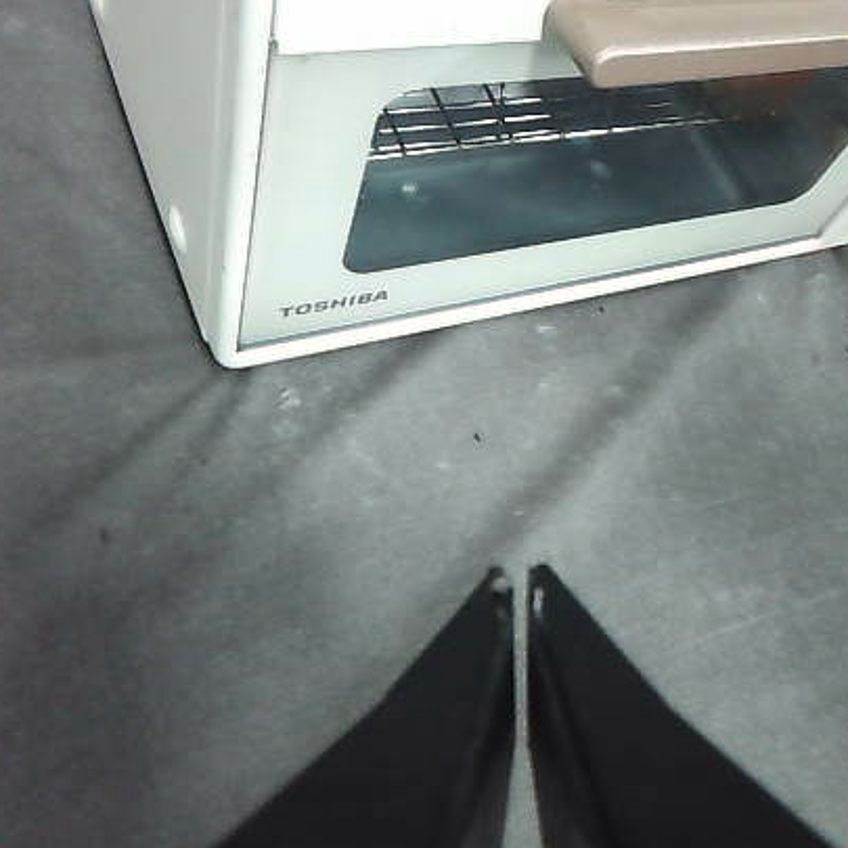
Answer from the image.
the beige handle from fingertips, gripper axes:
right by 6 centimetres, then up by 7 centimetres, then forward by 17 centimetres
